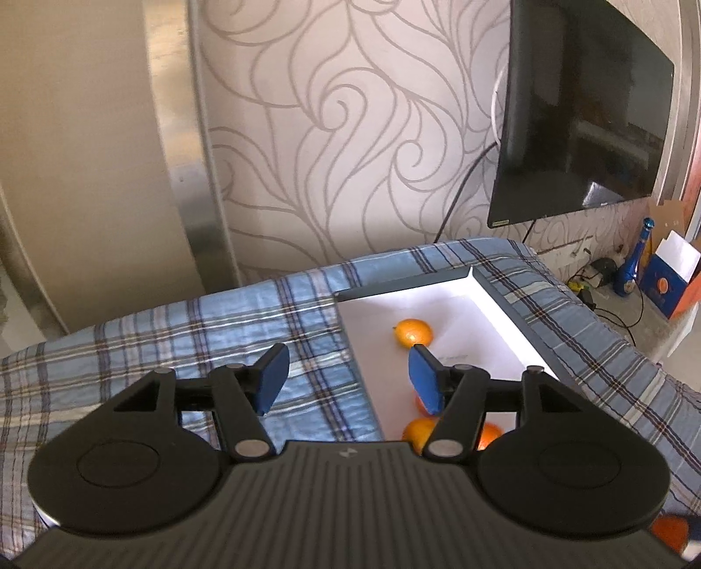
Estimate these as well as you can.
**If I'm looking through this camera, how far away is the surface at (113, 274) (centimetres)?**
about 39.4 centimetres

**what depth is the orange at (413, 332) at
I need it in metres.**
about 0.308 metres

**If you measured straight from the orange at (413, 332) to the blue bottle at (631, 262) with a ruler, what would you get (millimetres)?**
about 1090 millimetres

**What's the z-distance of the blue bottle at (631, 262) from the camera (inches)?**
about 33.3 inches

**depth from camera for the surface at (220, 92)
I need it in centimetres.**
about 36.5 centimetres

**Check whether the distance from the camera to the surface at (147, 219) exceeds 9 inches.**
yes

